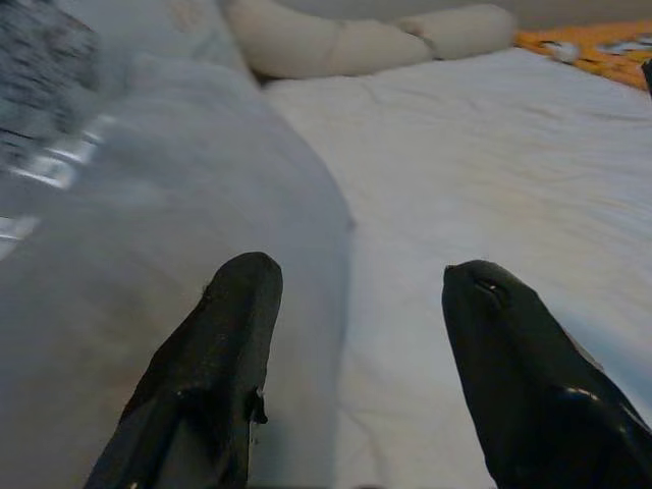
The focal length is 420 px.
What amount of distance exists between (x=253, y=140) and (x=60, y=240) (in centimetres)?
14.8

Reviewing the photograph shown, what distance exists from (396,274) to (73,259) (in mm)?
319

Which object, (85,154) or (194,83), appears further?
(194,83)

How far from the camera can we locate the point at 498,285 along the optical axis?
0.081 m

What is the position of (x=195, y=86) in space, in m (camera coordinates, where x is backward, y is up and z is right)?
(-0.289, 0.113, -0.095)

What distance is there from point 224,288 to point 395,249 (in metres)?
0.385

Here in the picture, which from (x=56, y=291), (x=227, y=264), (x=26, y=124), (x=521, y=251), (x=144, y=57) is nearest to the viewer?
(x=227, y=264)

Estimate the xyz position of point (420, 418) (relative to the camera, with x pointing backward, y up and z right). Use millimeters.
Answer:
(-295, -121, 64)

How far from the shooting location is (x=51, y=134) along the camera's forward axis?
280 mm

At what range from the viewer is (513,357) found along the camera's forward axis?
0.067 metres

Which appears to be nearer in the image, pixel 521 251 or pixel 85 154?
pixel 85 154

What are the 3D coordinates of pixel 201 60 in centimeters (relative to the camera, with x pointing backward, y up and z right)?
(-55.5, 25.0, -17.3)

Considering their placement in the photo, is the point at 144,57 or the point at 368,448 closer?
the point at 368,448

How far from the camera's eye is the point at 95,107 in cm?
31.9

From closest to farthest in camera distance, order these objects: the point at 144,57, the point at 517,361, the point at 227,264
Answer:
the point at 517,361 → the point at 227,264 → the point at 144,57

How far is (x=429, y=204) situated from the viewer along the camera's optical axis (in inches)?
20.91

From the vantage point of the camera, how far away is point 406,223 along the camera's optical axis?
497 millimetres

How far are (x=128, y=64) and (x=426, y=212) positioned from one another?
0.354m

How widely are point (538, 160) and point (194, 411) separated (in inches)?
25.61

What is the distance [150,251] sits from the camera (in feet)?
0.534

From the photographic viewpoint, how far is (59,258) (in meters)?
0.144

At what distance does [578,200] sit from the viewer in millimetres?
513

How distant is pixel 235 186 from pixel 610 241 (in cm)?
41.5
